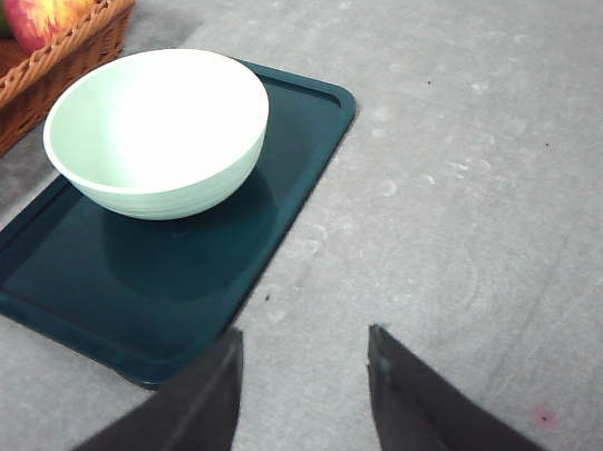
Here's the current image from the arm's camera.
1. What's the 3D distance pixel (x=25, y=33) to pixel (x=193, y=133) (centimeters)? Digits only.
16.0
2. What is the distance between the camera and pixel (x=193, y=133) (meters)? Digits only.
0.352
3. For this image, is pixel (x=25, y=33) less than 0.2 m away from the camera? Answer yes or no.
No.
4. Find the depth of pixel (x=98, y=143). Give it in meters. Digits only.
0.322
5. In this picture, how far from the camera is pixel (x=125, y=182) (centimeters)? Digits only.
33.2
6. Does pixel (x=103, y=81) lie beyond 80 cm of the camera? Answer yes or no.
No.
